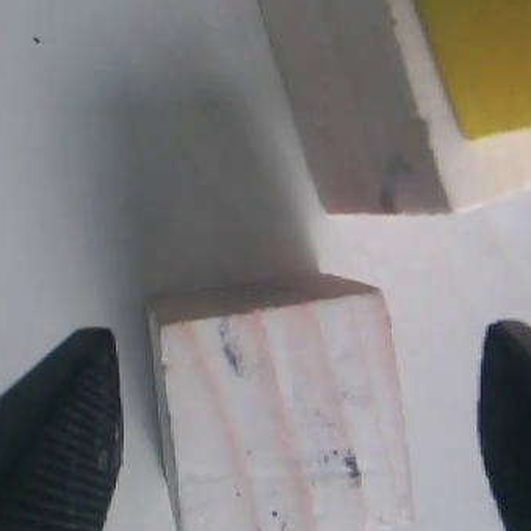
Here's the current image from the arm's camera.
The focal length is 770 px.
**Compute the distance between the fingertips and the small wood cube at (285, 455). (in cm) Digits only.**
3.7

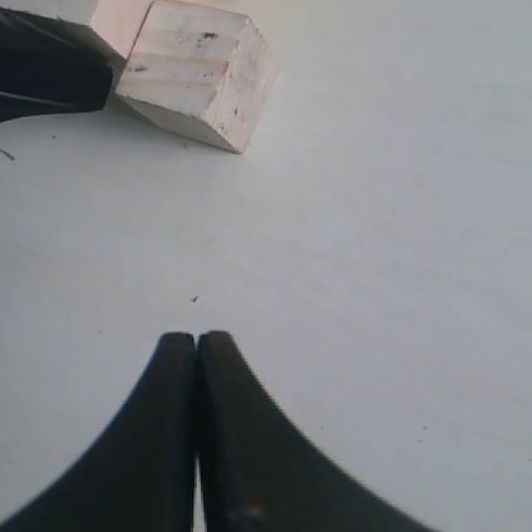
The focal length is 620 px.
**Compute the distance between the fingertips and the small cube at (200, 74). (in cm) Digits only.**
17.3

